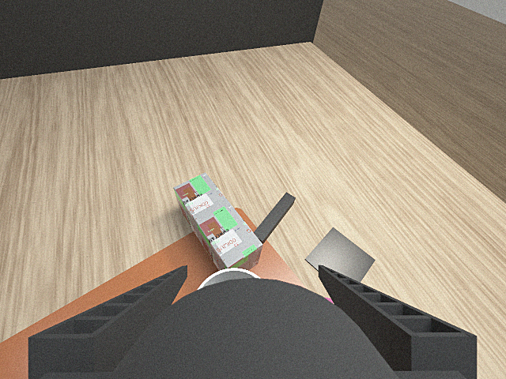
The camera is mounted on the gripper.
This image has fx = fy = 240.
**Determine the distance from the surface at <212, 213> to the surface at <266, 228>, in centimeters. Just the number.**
9.9

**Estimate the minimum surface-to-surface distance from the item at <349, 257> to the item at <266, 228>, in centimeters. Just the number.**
6.9

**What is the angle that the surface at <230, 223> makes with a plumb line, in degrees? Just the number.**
90

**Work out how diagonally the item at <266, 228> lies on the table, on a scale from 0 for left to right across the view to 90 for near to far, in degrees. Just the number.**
54

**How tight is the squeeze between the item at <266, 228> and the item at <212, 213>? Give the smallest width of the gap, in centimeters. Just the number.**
1.5

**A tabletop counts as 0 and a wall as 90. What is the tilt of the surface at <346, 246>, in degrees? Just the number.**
0

